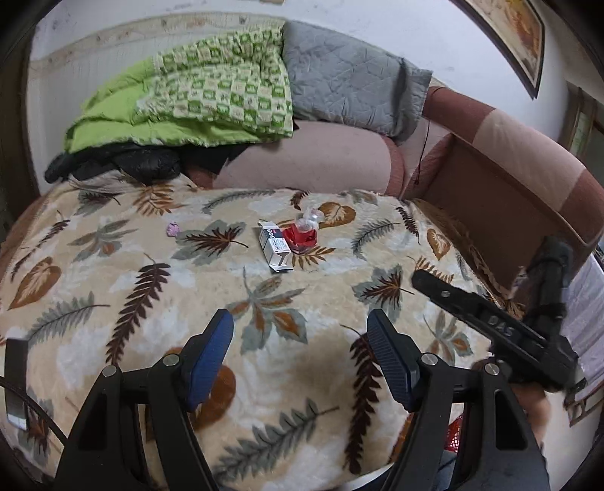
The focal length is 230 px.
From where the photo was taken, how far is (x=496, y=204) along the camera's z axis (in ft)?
1.935

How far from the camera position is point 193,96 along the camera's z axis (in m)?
0.459

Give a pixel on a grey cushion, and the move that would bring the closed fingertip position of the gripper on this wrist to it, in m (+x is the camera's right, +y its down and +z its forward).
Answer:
(351,94), offset (0.181, -0.590, 0.543)

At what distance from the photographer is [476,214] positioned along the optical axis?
2.199 ft

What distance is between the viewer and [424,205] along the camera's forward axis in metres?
0.826

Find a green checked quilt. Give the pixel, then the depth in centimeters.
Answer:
(211, 94), 47.7 centimeters

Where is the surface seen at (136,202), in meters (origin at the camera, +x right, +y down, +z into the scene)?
(-0.407, -0.120, 0.463)

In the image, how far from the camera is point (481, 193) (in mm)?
648

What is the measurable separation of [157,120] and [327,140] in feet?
1.727

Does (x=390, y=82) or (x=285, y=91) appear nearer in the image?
(x=285, y=91)

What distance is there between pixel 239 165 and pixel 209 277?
380 mm

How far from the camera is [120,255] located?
347 millimetres

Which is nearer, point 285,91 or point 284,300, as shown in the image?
point 284,300

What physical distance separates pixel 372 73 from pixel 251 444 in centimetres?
103.9

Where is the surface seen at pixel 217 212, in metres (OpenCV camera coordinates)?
(-0.198, -0.092, 0.523)

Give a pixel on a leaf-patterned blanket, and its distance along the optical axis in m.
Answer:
(158,287), 0.331 m

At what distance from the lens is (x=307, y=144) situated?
2.190 ft

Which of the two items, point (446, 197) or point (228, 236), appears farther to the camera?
point (446, 197)

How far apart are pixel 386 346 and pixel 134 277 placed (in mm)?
401

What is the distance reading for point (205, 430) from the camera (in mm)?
197
